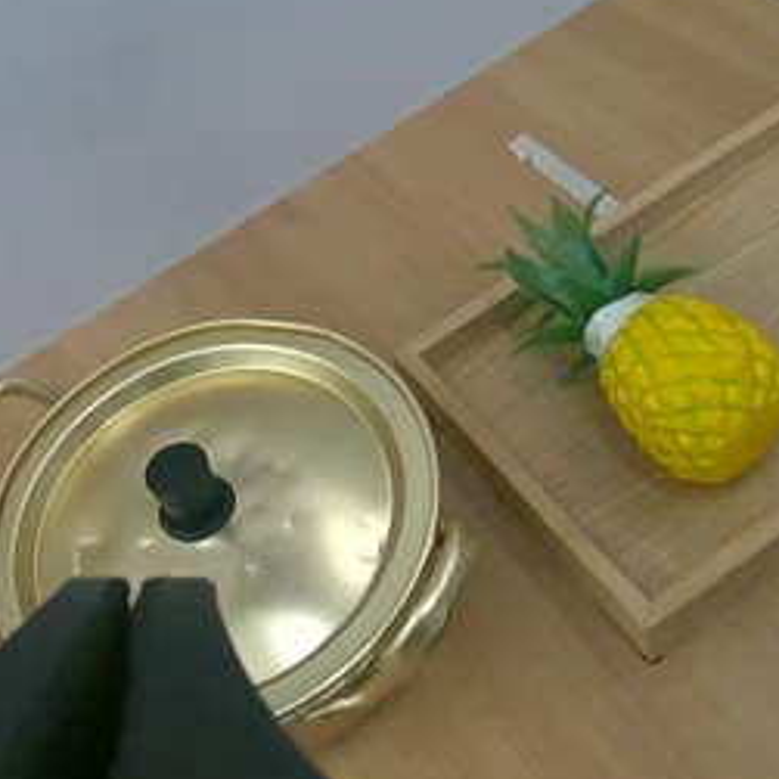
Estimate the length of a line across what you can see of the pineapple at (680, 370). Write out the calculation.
Physical size ≈ 12.5 cm
Opposite edges: (521, 235), (769, 446)
Apparent size = sqrt((769 - 521)^2 + (446 - 235)^2) = 326 px
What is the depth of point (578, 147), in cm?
59.3
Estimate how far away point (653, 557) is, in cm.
43.7
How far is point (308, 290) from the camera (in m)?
0.588
